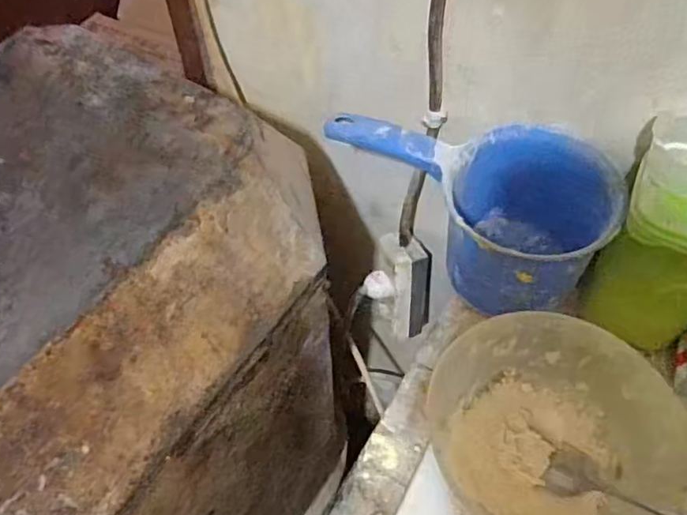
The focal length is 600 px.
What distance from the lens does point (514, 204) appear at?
57.0cm

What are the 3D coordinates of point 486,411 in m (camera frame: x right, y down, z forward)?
(0.109, 0.118, 0.457)

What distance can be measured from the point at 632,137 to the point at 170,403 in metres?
0.400

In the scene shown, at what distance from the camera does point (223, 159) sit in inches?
17.95

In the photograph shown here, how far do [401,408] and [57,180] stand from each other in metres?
0.324

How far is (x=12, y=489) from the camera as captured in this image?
0.354 meters

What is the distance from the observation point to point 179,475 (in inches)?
18.10

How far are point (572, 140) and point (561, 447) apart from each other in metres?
0.249

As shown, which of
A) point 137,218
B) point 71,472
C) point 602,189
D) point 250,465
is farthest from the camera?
point 250,465

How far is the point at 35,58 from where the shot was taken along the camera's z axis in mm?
521

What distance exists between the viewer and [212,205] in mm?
440

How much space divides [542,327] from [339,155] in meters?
0.338

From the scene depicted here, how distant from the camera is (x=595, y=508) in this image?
16.17 inches

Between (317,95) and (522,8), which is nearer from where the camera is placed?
(522,8)

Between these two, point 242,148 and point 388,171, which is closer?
point 242,148

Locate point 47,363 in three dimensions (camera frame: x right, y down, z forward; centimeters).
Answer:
(-18.3, 6.6, 36.9)

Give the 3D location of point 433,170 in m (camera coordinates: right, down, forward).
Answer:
(0.076, -0.073, 0.499)

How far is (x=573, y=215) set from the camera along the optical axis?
1.755ft

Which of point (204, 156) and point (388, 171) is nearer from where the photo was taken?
point (204, 156)

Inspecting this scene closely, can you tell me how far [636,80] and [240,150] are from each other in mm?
298

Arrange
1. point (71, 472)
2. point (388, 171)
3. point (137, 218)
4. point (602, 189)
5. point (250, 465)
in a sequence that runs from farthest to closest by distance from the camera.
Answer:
point (388, 171)
point (250, 465)
point (602, 189)
point (137, 218)
point (71, 472)

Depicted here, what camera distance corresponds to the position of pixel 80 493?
1.245ft

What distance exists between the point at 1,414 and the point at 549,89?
45.7cm
